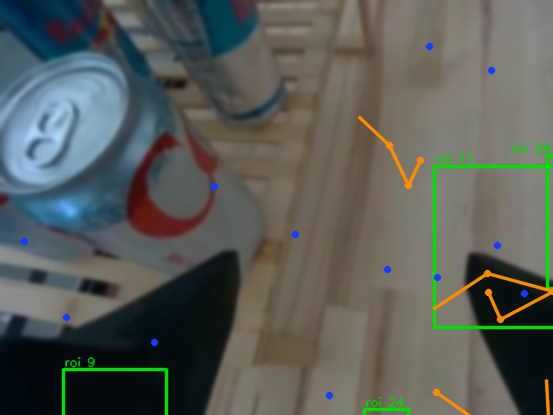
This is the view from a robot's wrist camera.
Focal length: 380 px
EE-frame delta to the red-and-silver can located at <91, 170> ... 8.3 centimeters to the left; 2.7 centimeters up; 1.6 centimeters forward
